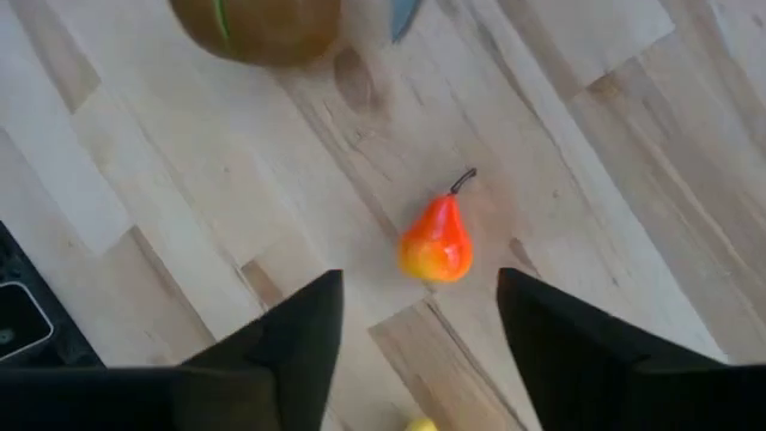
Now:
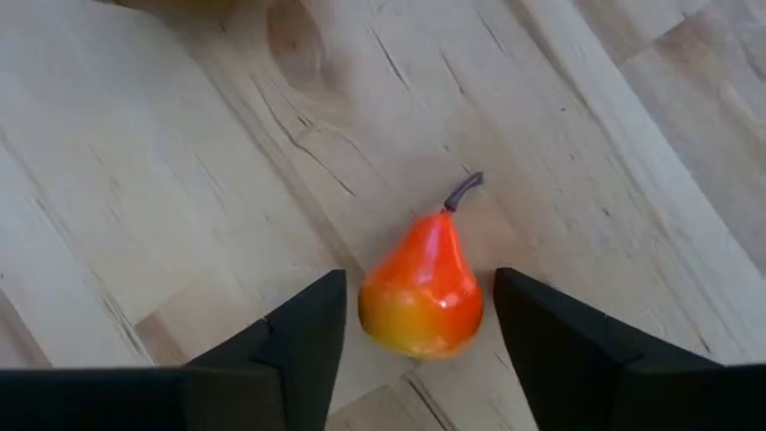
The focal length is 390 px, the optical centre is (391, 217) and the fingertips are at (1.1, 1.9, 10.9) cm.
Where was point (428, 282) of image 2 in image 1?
[439, 238]
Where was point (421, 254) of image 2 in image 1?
[435, 221]
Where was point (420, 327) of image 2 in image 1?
[434, 265]
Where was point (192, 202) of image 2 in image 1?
[281, 184]
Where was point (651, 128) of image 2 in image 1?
[583, 142]
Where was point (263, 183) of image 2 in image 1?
[330, 173]
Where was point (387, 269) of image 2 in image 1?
[412, 231]
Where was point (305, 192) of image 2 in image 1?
[359, 178]
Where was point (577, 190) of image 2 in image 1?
[536, 181]
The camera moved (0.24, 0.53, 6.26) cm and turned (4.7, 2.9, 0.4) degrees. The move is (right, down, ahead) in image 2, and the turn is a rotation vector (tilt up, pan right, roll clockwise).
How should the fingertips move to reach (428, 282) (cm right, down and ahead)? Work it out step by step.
In image 1: (439, 238)
Lens distortion: small
With the camera's turn undone = (439, 238) rotated by (-4.7, -2.9, -0.4) degrees = (420, 270)
Parallax in y = 270 - 282 = -12 px
Pixels from centre = 270 - 217 = 53 px
Depth = (focal length * move down - pixels from centre * move ahead) / parallax = (390 * 0.53 - 53 * 6.26) / (-12) = (206.7 - 331.78) / (-12) = -125.08 / (-12) = 10.4 cm
Right of the camera = (x - centre x) * depth / focal length = (428 - 391) * 10.4 / 390 = 1.0 cm
Down from the camera = (y - centre y) * depth / focal length = (282 - 217) * 10.4 / 390 = 1.7 cm
From the fingertips = (right, down, depth) - fingertips = (1.0, 1.7, 10.4) - (1.1, 1.9, 10.9) = (-0.1, -0.2, -0.5) cm
Between the fingers? yes
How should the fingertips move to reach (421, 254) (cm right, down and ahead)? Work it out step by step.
In image 1: (435, 221)
Lens distortion: small
With the camera's turn undone = (435, 221) rotated by (-4.7, -2.9, -0.4) degrees = (415, 253)
Parallax in x = 415 - 421 = -6 px, too small to triangulate
Estimated depth ≈ 9.7 cm
Right of the camera = (x - centre x) * depth / focal length = (421 - 391) * 9.7 / 390 = 0.7 cm
Down from the camera = (y - centre y) * depth / focal length = (254 - 217) * 9.7 / 390 = 0.9 cm
From the fingertips = (right, down, depth) - fingertips = (0.7, 0.9, 9.7) - (1.1, 1.9, 10.9) = (-0.4, -1.0, -1.2) cm
Between the fingers? maybe
